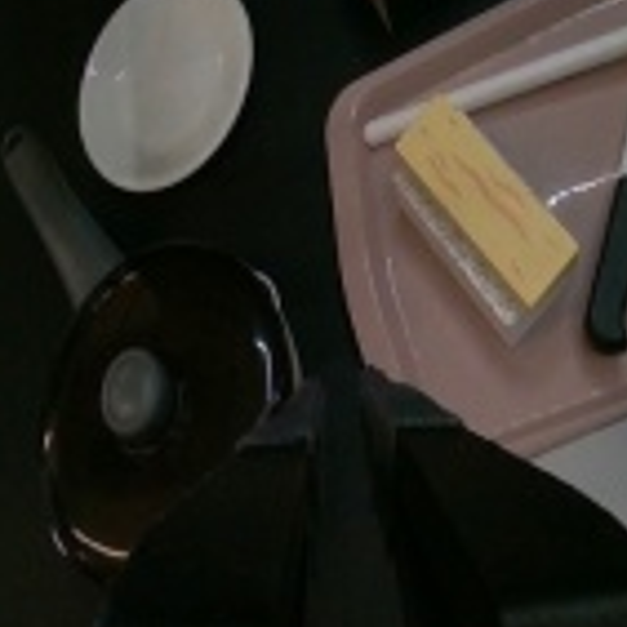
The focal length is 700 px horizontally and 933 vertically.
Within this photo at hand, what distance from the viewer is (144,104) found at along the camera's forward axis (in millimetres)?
407

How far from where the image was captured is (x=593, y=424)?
10.96 inches

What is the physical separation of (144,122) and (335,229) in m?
0.14

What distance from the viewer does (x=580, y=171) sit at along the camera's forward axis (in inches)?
12.24

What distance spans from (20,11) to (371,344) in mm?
328

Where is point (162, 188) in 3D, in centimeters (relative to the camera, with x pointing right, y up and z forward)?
(-8.5, 5.2, 39.2)

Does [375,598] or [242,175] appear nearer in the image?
[375,598]

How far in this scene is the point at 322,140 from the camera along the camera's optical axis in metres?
0.37

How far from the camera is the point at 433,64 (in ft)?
1.12

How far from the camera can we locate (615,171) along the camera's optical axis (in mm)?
306

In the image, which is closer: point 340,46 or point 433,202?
point 433,202

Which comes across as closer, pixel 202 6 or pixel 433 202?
pixel 433 202

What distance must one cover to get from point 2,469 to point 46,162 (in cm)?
12.8

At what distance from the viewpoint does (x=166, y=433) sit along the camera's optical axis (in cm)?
30.0

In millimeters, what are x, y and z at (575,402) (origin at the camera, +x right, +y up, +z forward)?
(108, -28, 288)

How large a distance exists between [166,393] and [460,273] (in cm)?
13.1

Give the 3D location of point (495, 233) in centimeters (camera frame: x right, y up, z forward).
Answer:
(7.3, 2.4, 28.0)

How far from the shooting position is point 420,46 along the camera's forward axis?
361 millimetres

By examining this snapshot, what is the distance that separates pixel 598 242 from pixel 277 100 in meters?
0.18

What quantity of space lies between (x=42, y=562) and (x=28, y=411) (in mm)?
65

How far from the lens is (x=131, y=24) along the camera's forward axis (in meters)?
0.43
